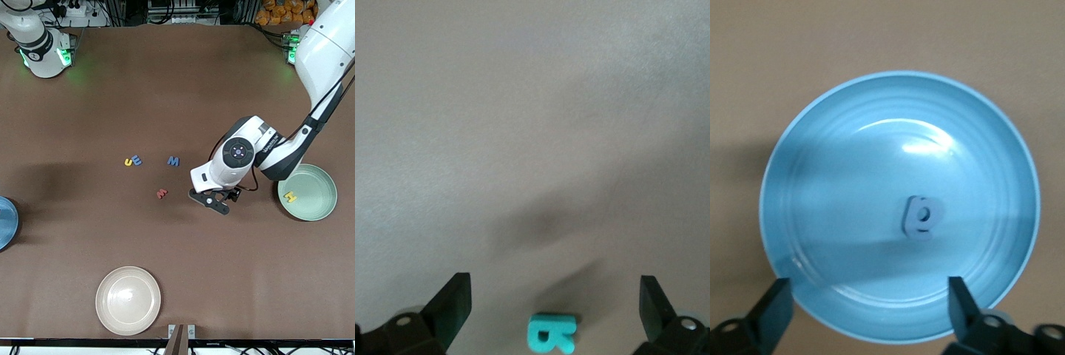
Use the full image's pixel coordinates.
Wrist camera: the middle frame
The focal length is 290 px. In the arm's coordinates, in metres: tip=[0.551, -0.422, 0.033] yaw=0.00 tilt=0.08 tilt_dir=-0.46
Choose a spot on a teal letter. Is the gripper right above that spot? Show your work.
Teal letter: at (553, 333)
Where the gripper would land: (555, 262)
Gap right in the image: about -0.004 m
Gap up in the image: about -0.050 m
Image right, in the arm's axes = (cos(yaw), sin(yaw)) = (cos(0.00), sin(0.00)) = (1.000, 0.000)
Image up, in the arm's axes = (-sin(yaw), cos(yaw)) = (0.000, 1.000)
Move = gap right * image right + gap up * image up = -0.004 * (1.000, 0.000) + (-0.050) * (0.000, 1.000) = (-0.004, -0.050) m
Target = tip + move = (0.551, -0.422) + (-0.004, -0.050) = (0.547, -0.472) m
Length of the move = sqrt((-0.004)^2 + (-0.050)^2) = 0.050 m
Lined up (within 0.02 m)? 0.050 >= 0.02, so no
